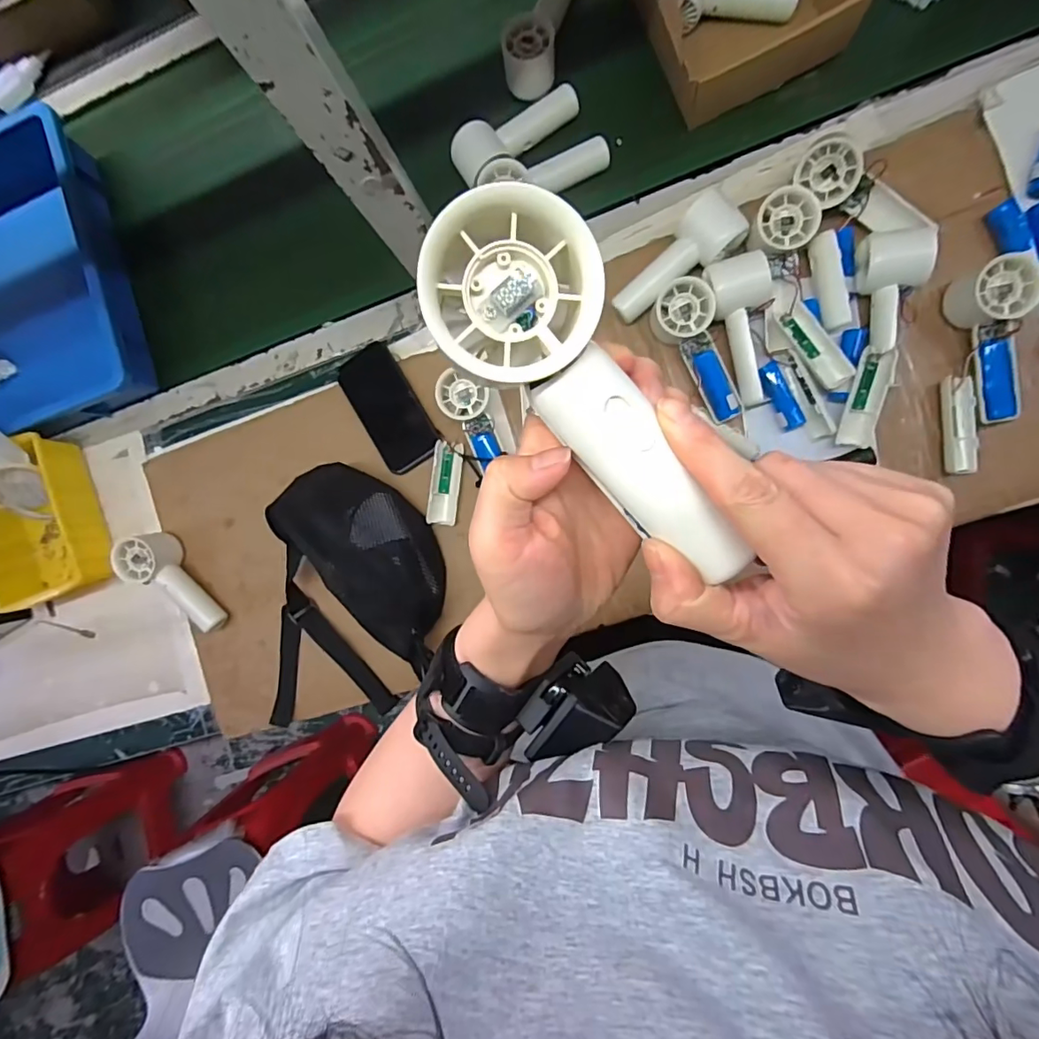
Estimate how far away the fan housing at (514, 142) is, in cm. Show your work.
Opposite edges: (453, 164), (573, 88)
True span: about 16.3 cm
Span in pixels = sqrt((573 - 453)^2 + (164 - 88)^2) = 142 px
Focal length: about 520 px
Distance from the camera = focal length * true span / span in pixels = 520 * 16.3 / 142 = 59.7 cm
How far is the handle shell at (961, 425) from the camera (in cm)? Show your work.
Opposite edges: (956, 376), (962, 475)
True span: about 10.0 cm
Span in pixels = sqrt((962 - 956)^2 + (475 - 376)^2) = 99 px
Distance from the camera = focal length * true span / span in pixels = 520 * 10.0 / 99 = 52.5 cm
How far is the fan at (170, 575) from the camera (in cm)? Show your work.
Opposite edges: (113, 545), (228, 618)
True span: about 17.2 cm
Span in pixels = sqrt((228 - 113)^2 + (618 - 545)^2) = 136 px
Distance from the camera = focal length * true span / span in pixels = 520 * 17.2 / 136 = 65.8 cm
